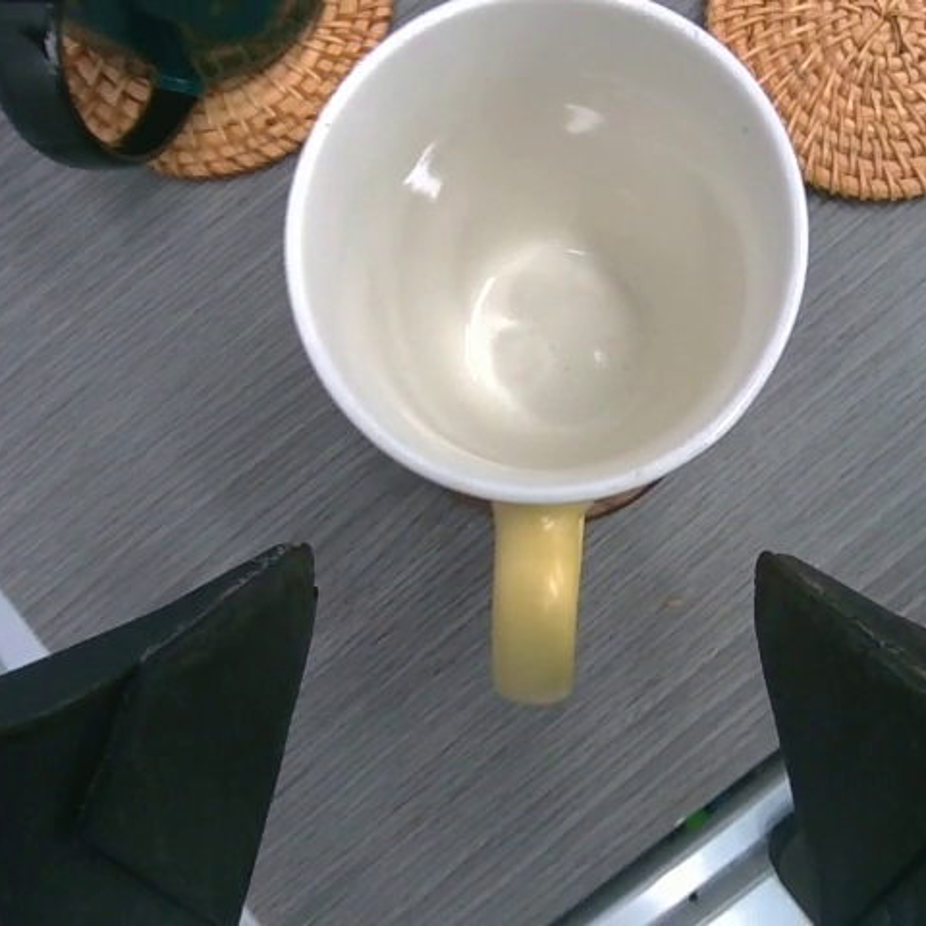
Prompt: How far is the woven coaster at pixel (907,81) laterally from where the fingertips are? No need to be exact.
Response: It comes to 10 centimeters to the right.

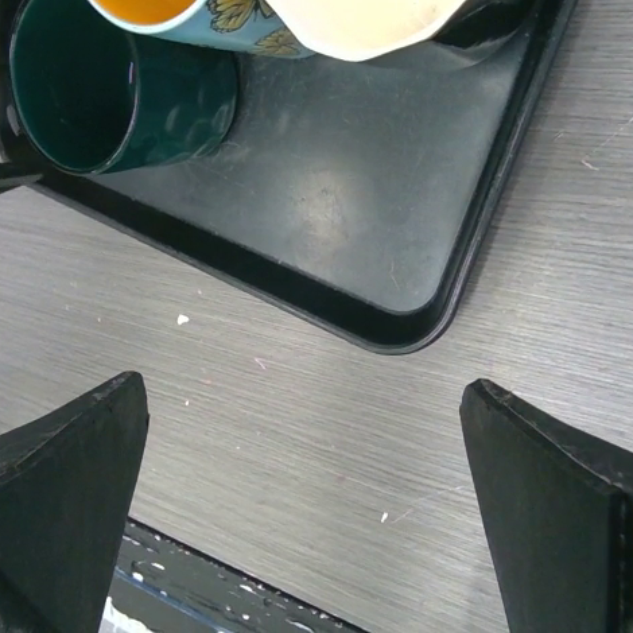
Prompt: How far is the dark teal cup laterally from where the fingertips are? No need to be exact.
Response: It comes to 12 centimeters to the left.

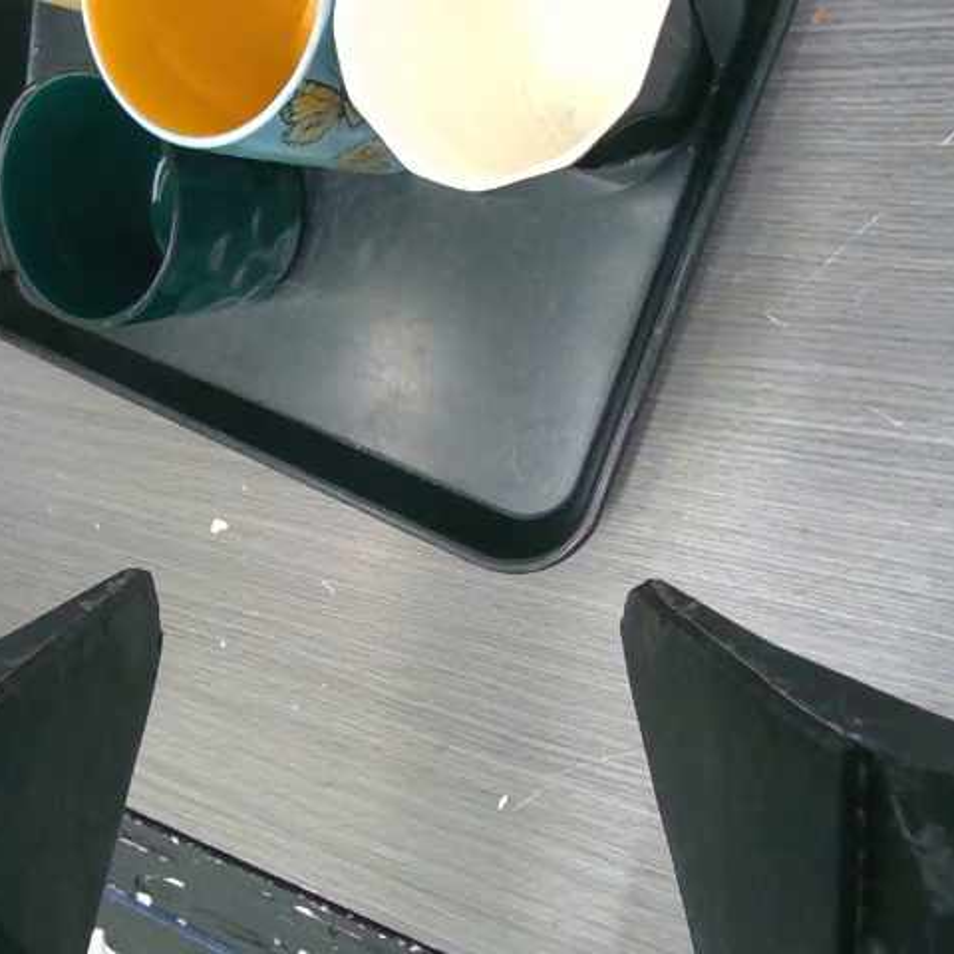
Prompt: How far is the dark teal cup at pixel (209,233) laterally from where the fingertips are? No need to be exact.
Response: It comes to 7 centimeters to the left.

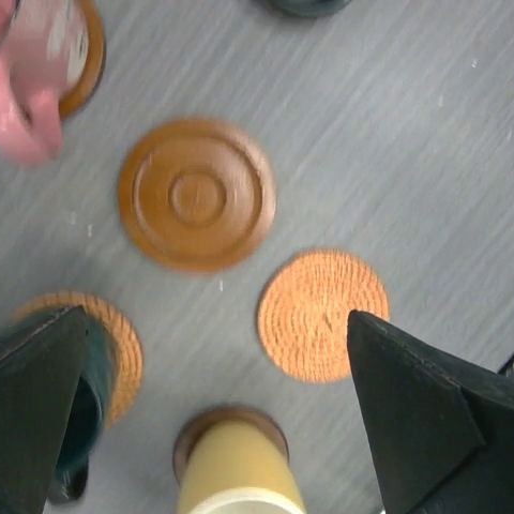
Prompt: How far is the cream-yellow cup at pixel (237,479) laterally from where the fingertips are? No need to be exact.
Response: It comes to 1 centimeter to the right.

